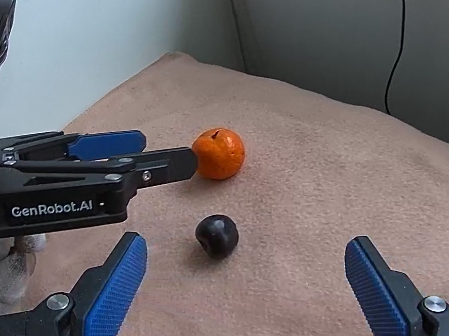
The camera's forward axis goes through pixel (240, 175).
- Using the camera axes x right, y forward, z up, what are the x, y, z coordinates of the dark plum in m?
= (-0.016, 0.188, -0.049)
